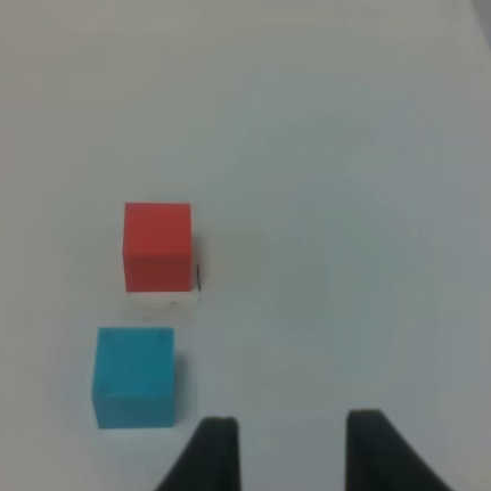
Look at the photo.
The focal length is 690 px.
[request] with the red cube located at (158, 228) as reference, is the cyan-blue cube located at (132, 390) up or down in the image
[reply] Down.
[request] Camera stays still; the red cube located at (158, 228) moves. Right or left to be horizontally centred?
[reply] Right.
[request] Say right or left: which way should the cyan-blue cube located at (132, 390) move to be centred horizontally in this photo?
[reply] Right.
